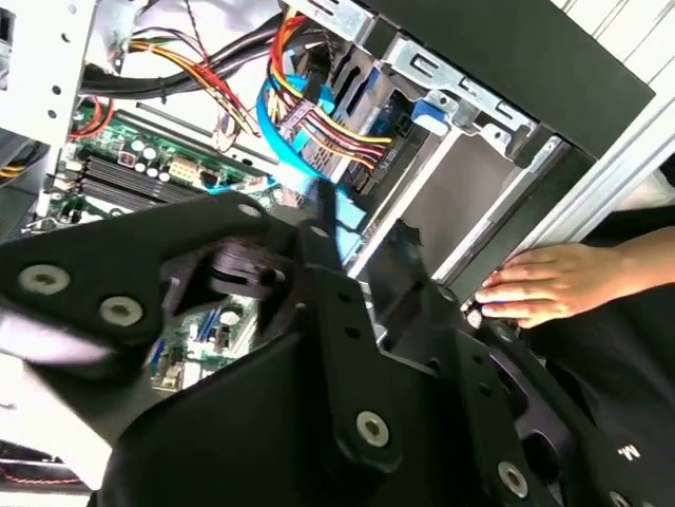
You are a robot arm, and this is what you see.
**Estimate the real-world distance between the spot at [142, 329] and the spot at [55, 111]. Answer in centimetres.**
14.1cm

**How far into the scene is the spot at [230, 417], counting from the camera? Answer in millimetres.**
63mm

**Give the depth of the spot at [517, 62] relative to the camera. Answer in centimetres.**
16.9cm

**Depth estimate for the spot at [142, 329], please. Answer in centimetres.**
6.4cm

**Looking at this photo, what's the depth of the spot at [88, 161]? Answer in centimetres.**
31.4cm

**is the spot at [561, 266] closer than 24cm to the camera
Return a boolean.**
false

